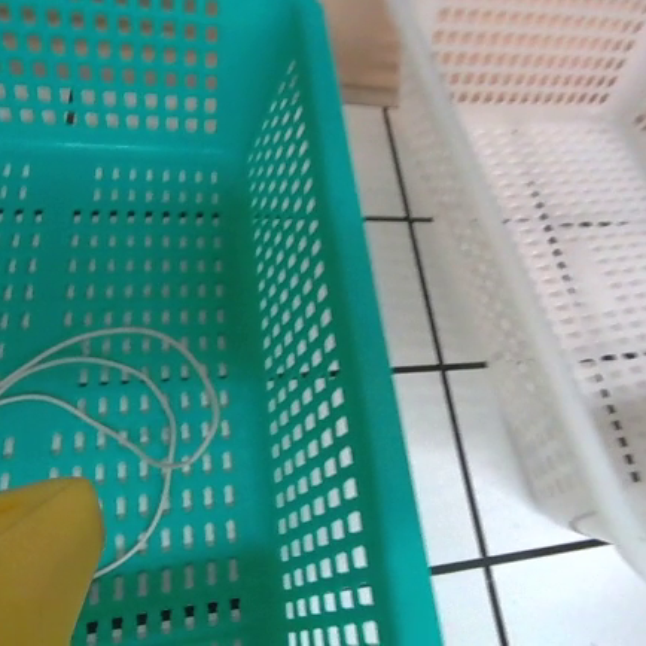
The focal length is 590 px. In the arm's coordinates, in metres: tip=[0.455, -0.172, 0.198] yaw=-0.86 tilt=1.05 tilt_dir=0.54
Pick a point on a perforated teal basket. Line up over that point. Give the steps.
Perforated teal basket: at (340, 378)
Where the gripper would land: (265, 601)
Error right in the picture: about 0.010 m
Error up in the picture: about 0.062 m
Picture right, in the arm's axes = (cos(yaw), sin(yaw)) = (cos(-0.86), sin(-0.86)) = (0.652, -0.758)
Picture up, in the arm's axes = (-sin(yaw), cos(yaw)) = (0.758, 0.652)
Move = error right * picture right + error up * picture up = 0.010 * (0.652, -0.758) + 0.062 * (0.758, 0.652) = (0.054, 0.033) m
New position = tip + move = (0.455, -0.172) + (0.054, 0.033) = (0.509, -0.139) m
Length of the move = sqrt(0.054^2 + 0.033^2) = 0.063 m
Lined up before moving (within 0.02 m)? 0.063 >= 0.02, so no
